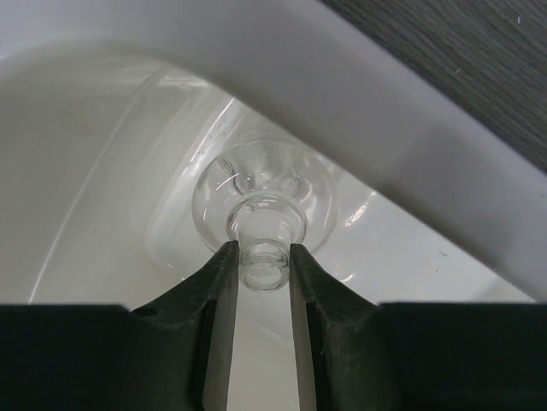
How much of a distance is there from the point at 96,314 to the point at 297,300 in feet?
0.243

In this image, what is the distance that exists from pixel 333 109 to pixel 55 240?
25.0 cm

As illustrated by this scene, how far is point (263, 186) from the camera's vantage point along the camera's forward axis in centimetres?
16.2

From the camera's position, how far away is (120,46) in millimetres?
183

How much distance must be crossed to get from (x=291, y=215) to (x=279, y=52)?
0.343 ft

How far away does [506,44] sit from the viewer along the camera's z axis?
184 millimetres

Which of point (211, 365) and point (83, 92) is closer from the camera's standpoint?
point (211, 365)

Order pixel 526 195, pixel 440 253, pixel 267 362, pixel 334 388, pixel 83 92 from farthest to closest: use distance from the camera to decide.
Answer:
1. pixel 267 362
2. pixel 440 253
3. pixel 526 195
4. pixel 83 92
5. pixel 334 388

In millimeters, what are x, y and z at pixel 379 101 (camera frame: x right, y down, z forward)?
(68, -66, 205)

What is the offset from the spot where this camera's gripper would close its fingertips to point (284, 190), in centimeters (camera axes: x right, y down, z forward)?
(1.0, -2.7, 1.6)

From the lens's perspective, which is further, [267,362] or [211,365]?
[267,362]

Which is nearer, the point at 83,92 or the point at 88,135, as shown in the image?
the point at 83,92

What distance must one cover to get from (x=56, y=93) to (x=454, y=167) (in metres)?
0.249

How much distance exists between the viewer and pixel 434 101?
0.662 feet

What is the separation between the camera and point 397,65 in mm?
195

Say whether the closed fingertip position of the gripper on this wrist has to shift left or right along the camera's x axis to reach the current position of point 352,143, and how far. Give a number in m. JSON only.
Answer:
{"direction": "right", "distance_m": 0.057}

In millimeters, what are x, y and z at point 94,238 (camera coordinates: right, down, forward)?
(-145, 24, 278)

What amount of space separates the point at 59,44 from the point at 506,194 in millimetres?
286

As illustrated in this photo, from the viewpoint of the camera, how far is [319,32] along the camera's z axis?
0.192 m

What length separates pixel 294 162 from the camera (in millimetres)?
173

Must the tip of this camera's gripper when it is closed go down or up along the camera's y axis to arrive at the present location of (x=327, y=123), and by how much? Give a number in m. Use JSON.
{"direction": "up", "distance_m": 0.073}

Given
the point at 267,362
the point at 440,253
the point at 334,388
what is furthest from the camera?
the point at 267,362

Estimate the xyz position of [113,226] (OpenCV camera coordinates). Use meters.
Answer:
(-0.126, 0.014, 0.270)

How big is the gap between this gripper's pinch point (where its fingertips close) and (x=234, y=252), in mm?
24

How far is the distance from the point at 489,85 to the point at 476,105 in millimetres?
12

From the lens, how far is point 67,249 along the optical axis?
0.287 metres

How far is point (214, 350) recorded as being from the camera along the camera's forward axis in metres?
0.078
